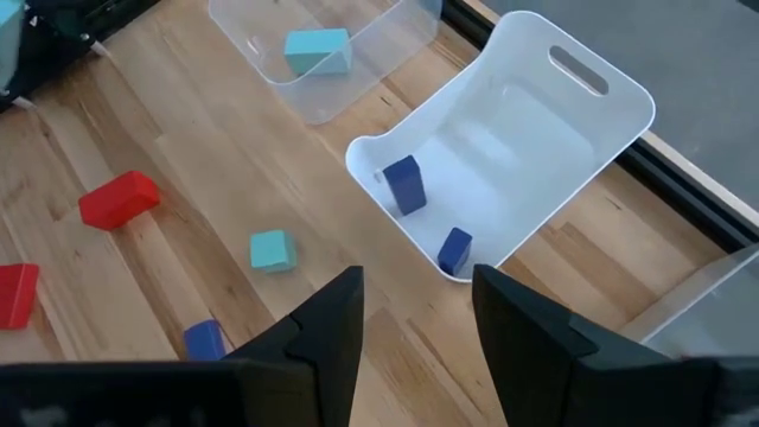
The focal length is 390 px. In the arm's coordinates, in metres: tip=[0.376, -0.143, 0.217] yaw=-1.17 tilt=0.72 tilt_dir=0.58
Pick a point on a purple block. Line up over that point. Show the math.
Purple block: pixel (401, 172)
Where the gripper would land: (444, 329)
Error right in the picture ≈ -0.024 m
Error up in the picture ≈ 0.103 m
Picture right, in the arm's axes = (cos(yaw), sin(yaw)) = (cos(-1.17), sin(-1.17)) = (0.390, -0.921)
Picture up, in the arm's axes = (-sin(yaw), cos(yaw)) = (0.921, 0.390)
Move = error right * picture right + error up * picture up = -0.024 * (0.390, -0.921) + 0.103 * (0.921, 0.390) = (0.086, 0.062) m
Goal = tip + move = (0.376, -0.143) + (0.086, 0.062) = (0.462, -0.081) m
Distance to move = sqrt(0.086^2 + 0.062^2) = 0.106 m
Lined up already (within 0.02 m)? 0.106 >= 0.02, so no
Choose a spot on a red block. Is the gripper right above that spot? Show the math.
Red block: pixel (125, 197)
Where the gripper would land: (444, 329)
Error right in the picture ≈ -0.293 m
Error up in the picture ≈ 0.120 m
Picture right, in the arm's axes = (cos(yaw), sin(yaw)) = (cos(-1.17), sin(-1.17)) = (0.390, -0.921)
Picture up, in the arm's axes = (-sin(yaw), cos(yaw)) = (0.921, 0.390)
Move = error right * picture right + error up * picture up = -0.293 * (0.390, -0.921) + 0.120 * (0.921, 0.390) = (-0.004, 0.317) m
Goal = tip + move = (0.376, -0.143) + (-0.004, 0.317) = (0.372, 0.174) m
Distance to move = sqrt((-0.004)^2 + 0.317^2) = 0.317 m
Lined up (within 0.02 m)? 0.317 >= 0.02, so no
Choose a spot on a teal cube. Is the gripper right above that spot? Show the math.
Teal cube: pixel (273, 244)
Where the gripper would land: (444, 329)
Error right in the picture ≈ -0.140 m
Error up in the picture ≈ 0.068 m
Picture right, in the arm's axes = (cos(yaw), sin(yaw)) = (cos(-1.17), sin(-1.17)) = (0.390, -0.921)
Picture up, in the arm's axes = (-sin(yaw), cos(yaw)) = (0.921, 0.390)
Move = error right * picture right + error up * picture up = -0.140 * (0.390, -0.921) + 0.068 * (0.921, 0.390) = (0.008, 0.155) m
Goal = tip + move = (0.376, -0.143) + (0.008, 0.155) = (0.384, 0.012) m
Distance to move = sqrt(0.008^2 + 0.155^2) = 0.155 m
Lined up (within 0.02 m)? 0.155 >= 0.02, so no
